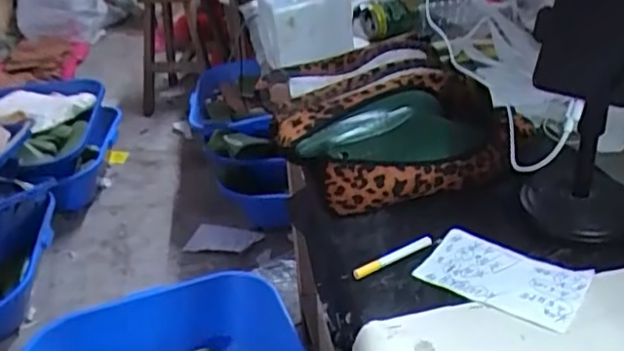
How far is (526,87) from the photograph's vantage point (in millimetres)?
839

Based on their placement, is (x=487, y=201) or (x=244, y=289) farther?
(x=244, y=289)

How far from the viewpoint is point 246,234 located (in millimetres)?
1736

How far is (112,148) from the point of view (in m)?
2.173

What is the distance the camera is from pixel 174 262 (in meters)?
1.766

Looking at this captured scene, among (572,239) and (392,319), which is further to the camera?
(572,239)

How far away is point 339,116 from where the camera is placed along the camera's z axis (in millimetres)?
675

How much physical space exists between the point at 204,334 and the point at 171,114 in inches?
55.25

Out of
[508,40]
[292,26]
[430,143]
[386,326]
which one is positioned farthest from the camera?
[508,40]

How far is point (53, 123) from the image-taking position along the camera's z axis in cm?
197.9

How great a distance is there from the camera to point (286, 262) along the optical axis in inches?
58.17

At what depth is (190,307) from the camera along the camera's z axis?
1.351 metres

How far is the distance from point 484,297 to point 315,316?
0.805 m

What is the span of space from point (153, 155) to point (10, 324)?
2.936 ft

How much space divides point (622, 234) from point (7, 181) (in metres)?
1.525

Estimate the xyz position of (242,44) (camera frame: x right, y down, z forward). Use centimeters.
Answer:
(-20.9, -39.3, 187.8)

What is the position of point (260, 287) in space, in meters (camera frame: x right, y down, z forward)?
(-0.109, 0.238, 1.337)

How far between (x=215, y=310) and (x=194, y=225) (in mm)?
500

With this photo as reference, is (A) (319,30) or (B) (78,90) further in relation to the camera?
(B) (78,90)

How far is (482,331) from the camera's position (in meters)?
0.474

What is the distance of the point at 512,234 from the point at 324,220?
0.587 ft

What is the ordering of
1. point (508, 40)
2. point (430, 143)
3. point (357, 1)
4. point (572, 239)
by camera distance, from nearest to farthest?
point (572, 239), point (430, 143), point (508, 40), point (357, 1)

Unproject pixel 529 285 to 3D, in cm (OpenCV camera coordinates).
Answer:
(17.9, 9.0, 51.5)
